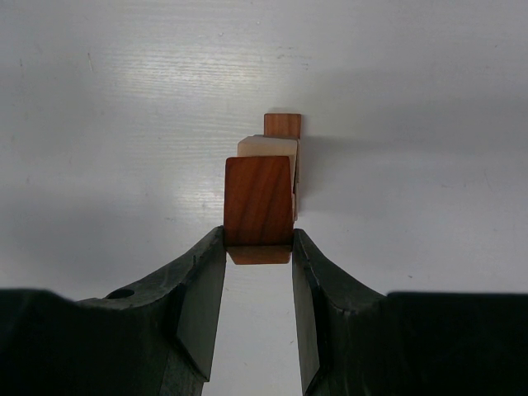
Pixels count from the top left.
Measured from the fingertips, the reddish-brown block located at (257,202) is 17 mm away.
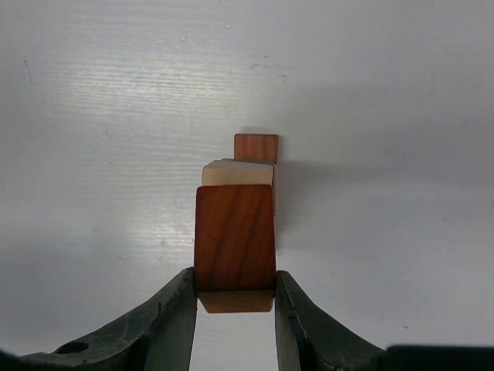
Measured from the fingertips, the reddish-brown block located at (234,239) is 17 mm away.
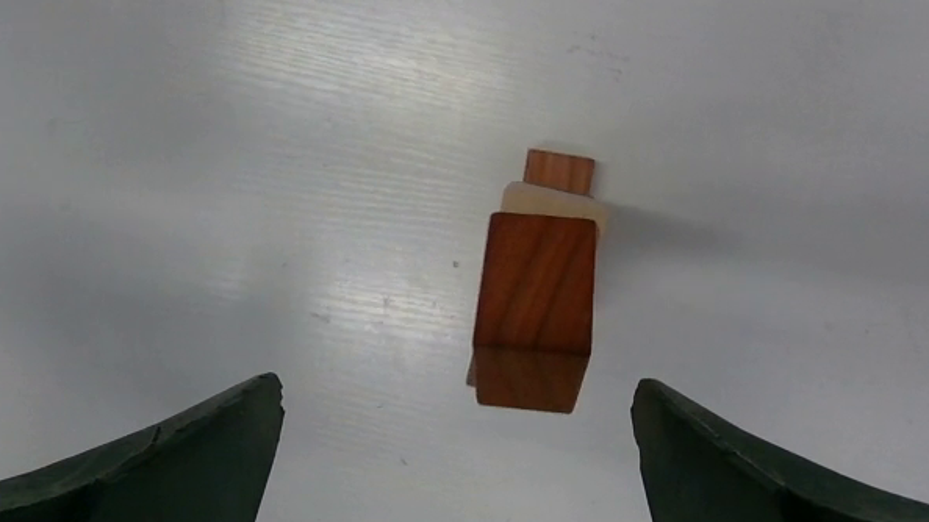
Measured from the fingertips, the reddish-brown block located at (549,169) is 149 mm away.
